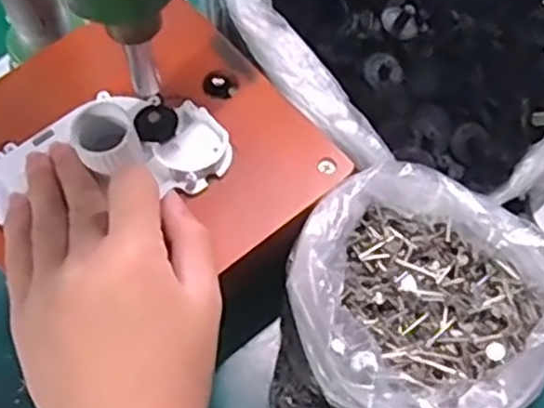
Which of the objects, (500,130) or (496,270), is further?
(500,130)

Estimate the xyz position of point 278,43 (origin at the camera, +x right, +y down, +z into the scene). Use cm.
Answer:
(0.3, -7.8, 34.8)

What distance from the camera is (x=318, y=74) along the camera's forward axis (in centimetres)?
34.5

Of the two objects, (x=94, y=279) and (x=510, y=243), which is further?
(x=510, y=243)

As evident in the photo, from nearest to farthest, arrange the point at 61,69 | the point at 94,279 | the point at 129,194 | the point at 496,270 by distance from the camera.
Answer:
the point at 94,279, the point at 129,194, the point at 496,270, the point at 61,69

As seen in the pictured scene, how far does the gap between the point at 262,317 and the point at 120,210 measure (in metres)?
0.11

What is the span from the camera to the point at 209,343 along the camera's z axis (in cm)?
27.9

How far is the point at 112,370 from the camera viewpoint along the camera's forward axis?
25.0cm

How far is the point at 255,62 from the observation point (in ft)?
1.15

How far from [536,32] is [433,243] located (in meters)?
0.14

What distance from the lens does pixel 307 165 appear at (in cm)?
33.2

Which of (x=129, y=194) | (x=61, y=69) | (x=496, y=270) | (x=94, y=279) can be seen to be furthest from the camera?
(x=61, y=69)

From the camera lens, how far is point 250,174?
0.33 meters

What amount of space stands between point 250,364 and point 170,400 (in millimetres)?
97

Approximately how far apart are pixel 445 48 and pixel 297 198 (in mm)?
119

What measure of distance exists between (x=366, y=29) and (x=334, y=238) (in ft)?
0.40

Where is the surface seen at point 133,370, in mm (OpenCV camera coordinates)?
(-48, 58, 249)

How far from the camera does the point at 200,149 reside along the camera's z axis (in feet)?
1.08

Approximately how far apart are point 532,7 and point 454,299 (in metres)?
0.18

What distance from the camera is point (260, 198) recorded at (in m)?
0.32

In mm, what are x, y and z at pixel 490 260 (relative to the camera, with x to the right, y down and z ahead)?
(92, 24, 308)

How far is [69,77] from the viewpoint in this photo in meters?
0.35

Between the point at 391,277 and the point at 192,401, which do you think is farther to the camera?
the point at 391,277
